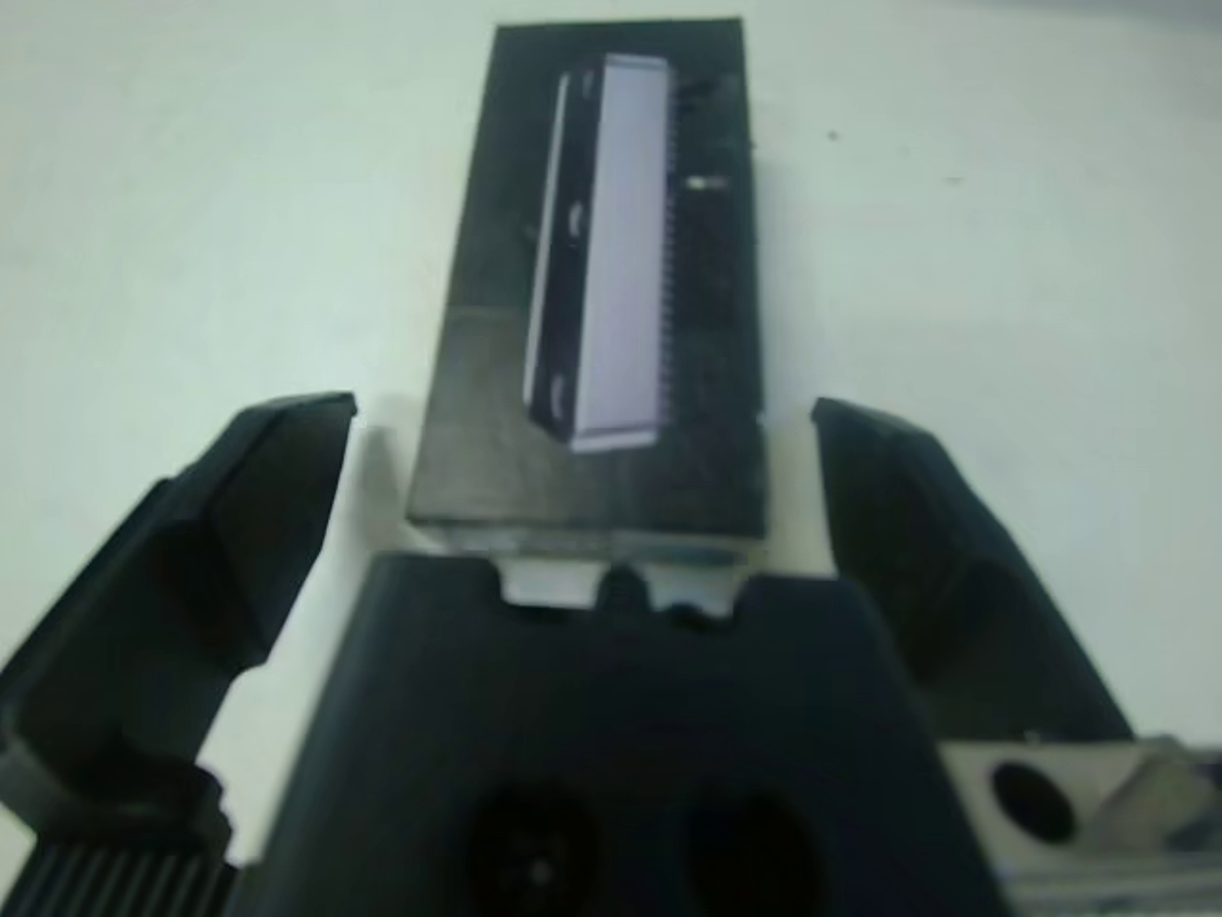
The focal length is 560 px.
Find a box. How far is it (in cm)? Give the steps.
Position in the image: (592, 419)
Edges: (449, 290), (755, 290)
Size in pixels = 755 − 449 = 306 px
Real size ≈ 5.6 cm
Depth = focal length × real size ÷ size in pixels = 560 × 5.6 ÷ 306 = 10.2 cm
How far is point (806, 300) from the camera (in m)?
0.128
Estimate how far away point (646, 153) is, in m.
0.114
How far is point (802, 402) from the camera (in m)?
0.119
